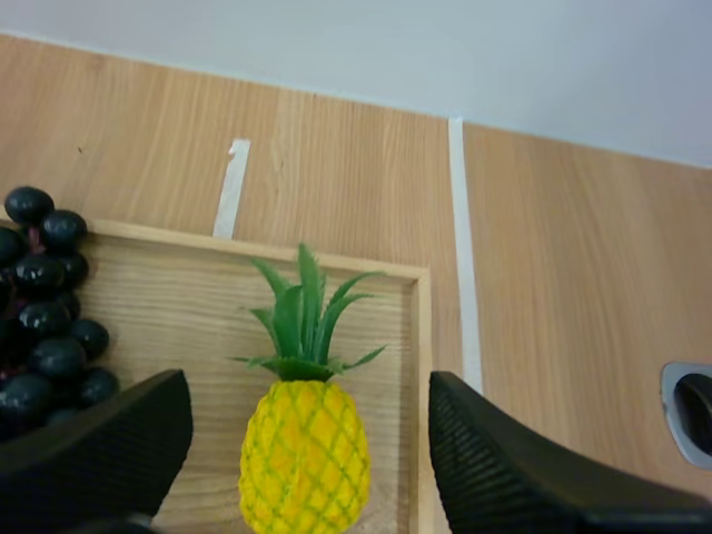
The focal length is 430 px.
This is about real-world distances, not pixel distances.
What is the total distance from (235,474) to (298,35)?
0.279m

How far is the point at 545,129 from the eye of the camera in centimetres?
36.3

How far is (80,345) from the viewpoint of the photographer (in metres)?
0.194

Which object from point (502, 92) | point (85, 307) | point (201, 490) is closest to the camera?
point (201, 490)

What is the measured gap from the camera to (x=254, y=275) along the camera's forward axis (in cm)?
25.8

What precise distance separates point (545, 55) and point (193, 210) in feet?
0.868

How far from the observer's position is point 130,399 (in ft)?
0.300

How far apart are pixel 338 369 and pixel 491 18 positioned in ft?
0.810

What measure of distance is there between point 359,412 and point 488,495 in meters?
0.171

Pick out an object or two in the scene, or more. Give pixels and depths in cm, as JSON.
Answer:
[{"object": "pineapple", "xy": [303, 468], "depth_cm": 16.8}]

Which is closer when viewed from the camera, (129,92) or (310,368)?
(310,368)

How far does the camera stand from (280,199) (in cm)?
29.3

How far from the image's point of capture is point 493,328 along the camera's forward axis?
0.285m

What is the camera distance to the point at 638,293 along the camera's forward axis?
32.1 centimetres

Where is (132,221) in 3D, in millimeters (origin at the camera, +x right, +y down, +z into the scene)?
(-141, -31, 267)

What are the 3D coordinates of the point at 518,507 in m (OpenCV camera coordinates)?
(0.024, 0.035, 0.064)

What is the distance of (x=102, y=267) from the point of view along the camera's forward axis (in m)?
0.242

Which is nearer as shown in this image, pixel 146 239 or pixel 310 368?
pixel 310 368
